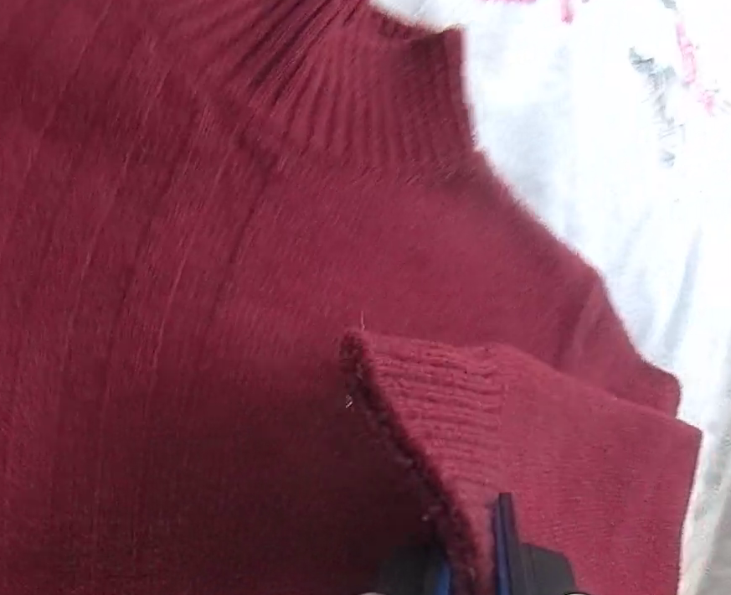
Operator: What's the depth of the surface at (231, 209) in this frame, in inches?
Robot: Approximately 5.6 in.
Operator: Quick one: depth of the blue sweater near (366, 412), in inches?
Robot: No blue sweater visible.
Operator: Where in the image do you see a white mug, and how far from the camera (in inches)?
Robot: Can't see any white mug.
Operator: Give a pixel on the red sweater, and its distance along the optical axis in inches.
Robot: (75, 305), 4.4 in
